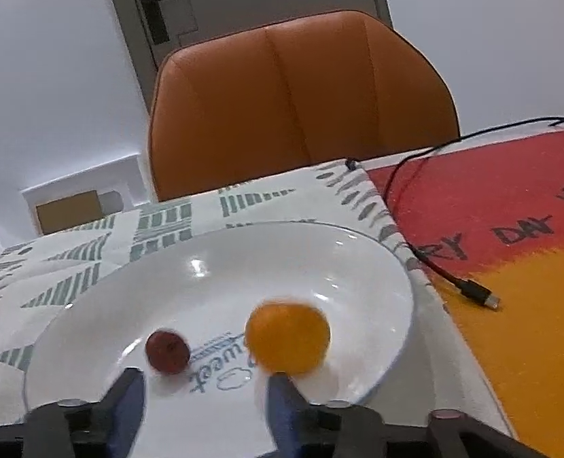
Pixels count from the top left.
> The point at (195, 62) is how far from the point at (442, 439)? [metres] Number only.
0.747
> What's the depth of the point at (129, 69) in this frame? [metres] Number only.
1.580
> How far away does the point at (216, 71) sit from the point where this was shot? [metres] Number only.
0.750
> Need the closer of the point at (306, 7) and the point at (464, 276) to the camera.
point at (464, 276)
> Now determine: the point at (227, 259) or the point at (442, 439), which is farther from the camera?
point at (227, 259)
> What is the distance between the camera and the point at (195, 62)? [metres] Number only.
0.748
